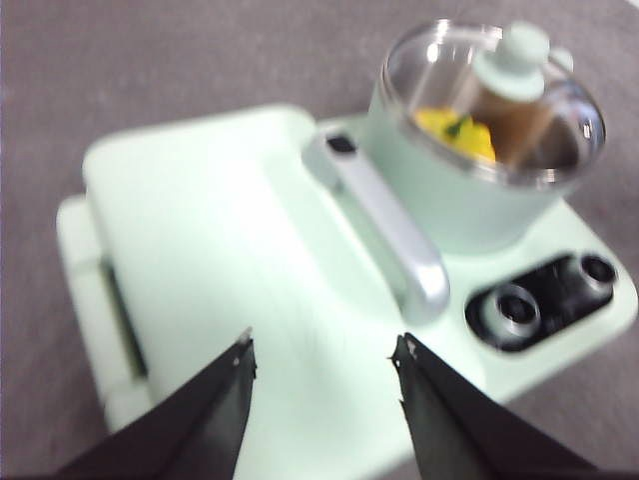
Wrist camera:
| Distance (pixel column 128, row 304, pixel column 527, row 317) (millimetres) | 243 |
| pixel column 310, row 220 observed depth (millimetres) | 288 |
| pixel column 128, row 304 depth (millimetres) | 247 |
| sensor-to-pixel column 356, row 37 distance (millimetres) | 588 |
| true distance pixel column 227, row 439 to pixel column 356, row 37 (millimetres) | 581 |
